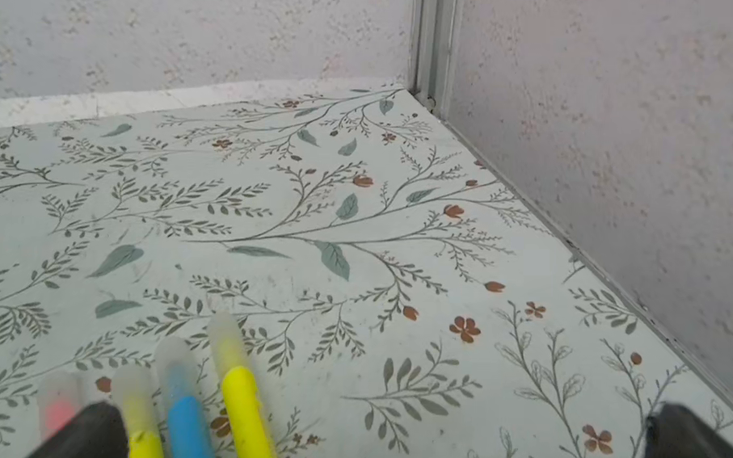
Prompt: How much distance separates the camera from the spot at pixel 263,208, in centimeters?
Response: 38.9 cm

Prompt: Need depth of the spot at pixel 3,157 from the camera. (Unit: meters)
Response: 0.423 m

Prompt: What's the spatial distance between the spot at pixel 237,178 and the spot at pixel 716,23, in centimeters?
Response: 33.7 cm

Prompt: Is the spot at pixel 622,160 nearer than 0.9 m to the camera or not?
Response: Yes

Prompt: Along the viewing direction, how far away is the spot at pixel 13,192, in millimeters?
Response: 390 mm

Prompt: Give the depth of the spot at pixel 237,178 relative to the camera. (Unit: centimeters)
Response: 41.7 cm

